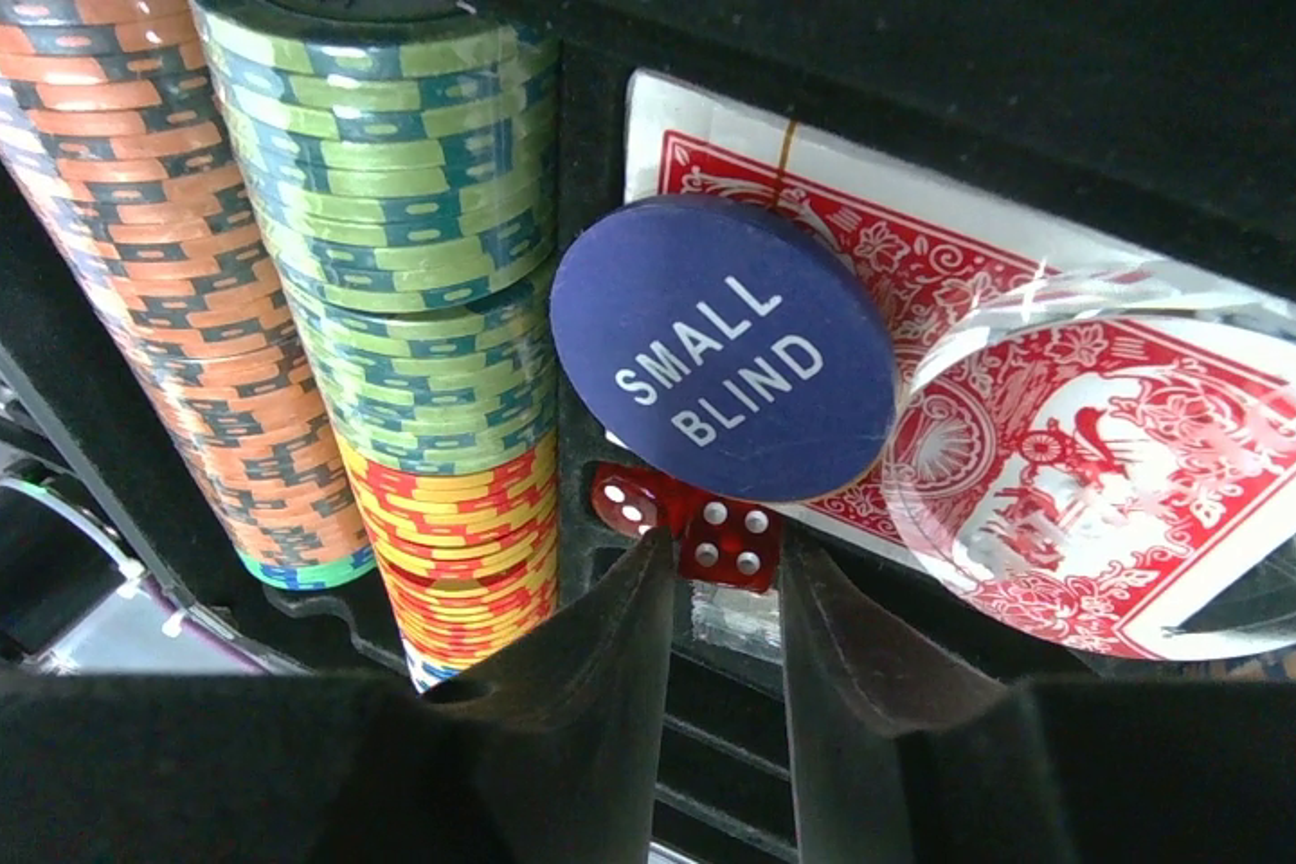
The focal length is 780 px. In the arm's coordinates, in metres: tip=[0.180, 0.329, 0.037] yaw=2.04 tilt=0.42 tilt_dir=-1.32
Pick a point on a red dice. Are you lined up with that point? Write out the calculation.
Red dice: pixel (724, 530)
Spot straight below the gripper: (723, 539)
Offset right in the picture ≈ 0.001 m
Offset up in the picture ≈ 0.006 m
Picture right, in the arm's axes = (cos(yaw), sin(yaw)) = (cos(2.04), sin(2.04)) = (-0.452, 0.892)
Picture up, in the arm's axes = (-sin(yaw), cos(yaw)) = (-0.892, -0.452)
Move = offset right × picture right + offset up × picture up = 0.001 × (-0.452, 0.892) + 0.006 × (-0.892, -0.452) = (-0.006, -0.002) m
Target = tip + move = (0.180, 0.329) + (-0.006, -0.002) = (0.174, 0.327) m
Length of the move = √((-0.006)² + (-0.002)²) = 0.006 m
Lined up (within 0.02 m)? 0.006 < 0.02, so yes
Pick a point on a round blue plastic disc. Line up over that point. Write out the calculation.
Round blue plastic disc: pixel (719, 328)
Spot straight below the gripper: (723, 539)
Offset right in the picture ≈ 0.005 m
Offset up in the picture ≈ 0.060 m
Picture right, in the arm's axes = (cos(yaw), sin(yaw)) = (cos(2.04), sin(2.04)) = (-0.452, 0.892)
Picture up, in the arm's axes = (-sin(yaw), cos(yaw)) = (-0.892, -0.452)
Move = offset right × picture right + offset up × picture up = 0.005 × (-0.452, 0.892) + 0.060 × (-0.892, -0.452) = (-0.056, -0.023) m
Target = tip + move = (0.180, 0.329) + (-0.056, -0.023) = (0.124, 0.306) m
Length of the move = √((-0.056)² + (-0.023)²) = 0.061 m
Lined up before moving (within 0.02 m)? 0.061 ≥ 0.02, so no
